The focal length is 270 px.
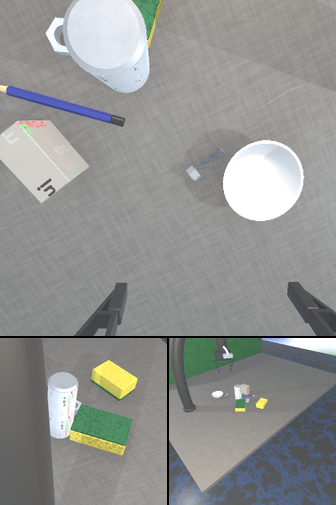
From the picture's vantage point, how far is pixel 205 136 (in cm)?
32.3

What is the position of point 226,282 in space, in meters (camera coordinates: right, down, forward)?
(0.078, 0.152, 0.359)

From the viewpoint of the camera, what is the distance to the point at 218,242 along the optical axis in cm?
34.8

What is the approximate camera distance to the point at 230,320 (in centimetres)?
37.0

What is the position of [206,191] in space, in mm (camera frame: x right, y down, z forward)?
(49, 30, 335)

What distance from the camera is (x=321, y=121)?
326mm

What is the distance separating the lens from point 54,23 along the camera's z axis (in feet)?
0.911

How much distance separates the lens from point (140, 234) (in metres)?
0.341

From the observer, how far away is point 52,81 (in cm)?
30.4

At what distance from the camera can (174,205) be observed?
0.336 meters

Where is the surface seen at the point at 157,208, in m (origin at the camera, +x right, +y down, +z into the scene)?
(-0.012, 0.050, 0.336)

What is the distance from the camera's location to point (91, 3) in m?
0.170
